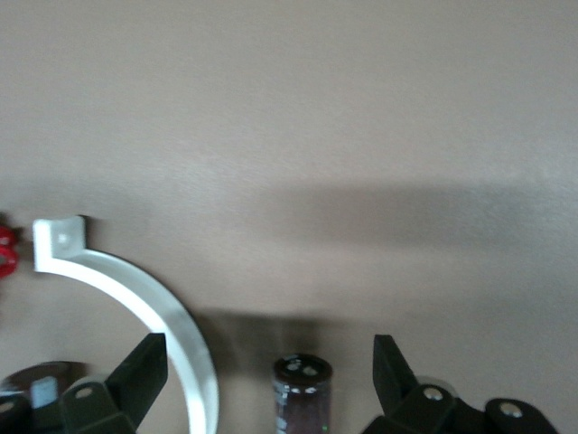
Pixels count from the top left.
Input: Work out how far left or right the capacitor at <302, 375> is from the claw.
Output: Right 1.5 cm
